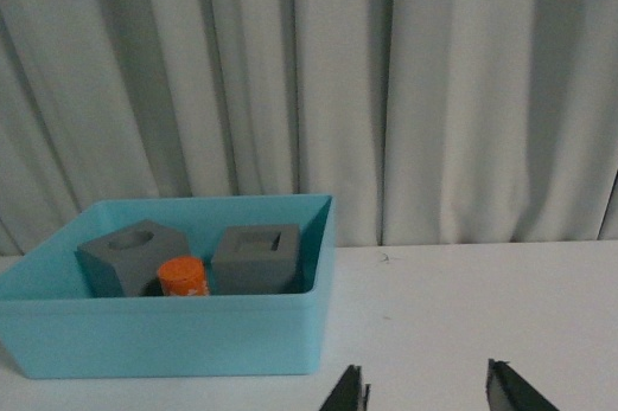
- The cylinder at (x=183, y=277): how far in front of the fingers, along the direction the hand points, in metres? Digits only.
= 0.336
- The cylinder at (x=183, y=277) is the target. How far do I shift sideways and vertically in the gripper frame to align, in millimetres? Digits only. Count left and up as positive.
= +198, -182
